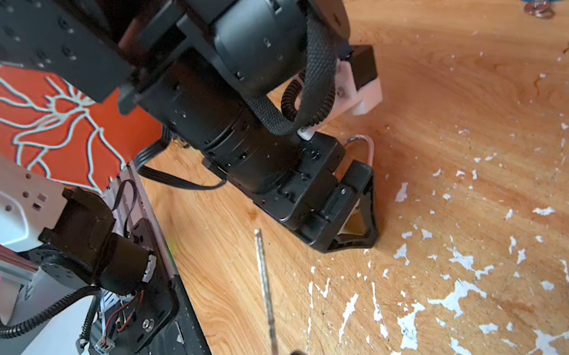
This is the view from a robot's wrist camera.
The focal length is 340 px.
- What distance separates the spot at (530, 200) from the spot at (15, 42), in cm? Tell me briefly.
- The Euclidean distance from the spot at (530, 200) to the spot at (15, 42) measures 32.0 centimetres.
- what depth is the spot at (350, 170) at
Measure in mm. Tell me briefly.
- In this image, the depth of the spot at (350, 170) is roughly 243 millimetres.
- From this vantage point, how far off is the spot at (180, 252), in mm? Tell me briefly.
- The camera is separated from the spot at (180, 252) by 441 millimetres.
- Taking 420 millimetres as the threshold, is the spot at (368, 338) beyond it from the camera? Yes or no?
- No.
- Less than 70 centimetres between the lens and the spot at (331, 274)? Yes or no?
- Yes.
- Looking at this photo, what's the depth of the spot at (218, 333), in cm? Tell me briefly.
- Measured from the camera, the spot at (218, 333) is 33.5 centimetres away.
